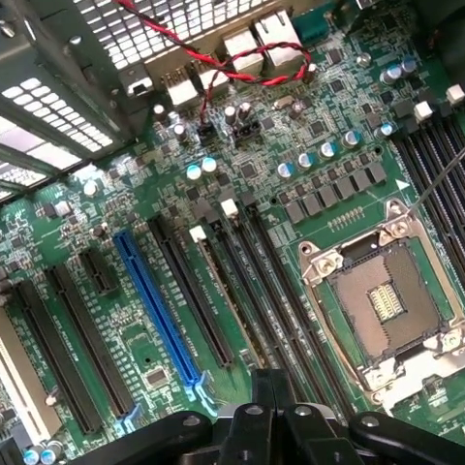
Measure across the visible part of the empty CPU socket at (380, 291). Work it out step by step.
Physical size ≈ 8.7 cm
Edges: (355, 238), (424, 382)
Size in the image = √((424 − 355)² + (382 − 238)²) = 160 px
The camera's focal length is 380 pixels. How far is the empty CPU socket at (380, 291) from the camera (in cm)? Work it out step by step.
Depth = focal length × physical size / size in the image = 380 × 8.7 / 160 = 20.7 cm
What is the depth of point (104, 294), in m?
0.207
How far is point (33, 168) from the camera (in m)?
0.186
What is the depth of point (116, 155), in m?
0.213
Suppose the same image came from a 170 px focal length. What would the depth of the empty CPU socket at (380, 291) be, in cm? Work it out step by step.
Depth = focal length × physical size / size in the image = 170 × 8.7 / 160 = 9.2 cm
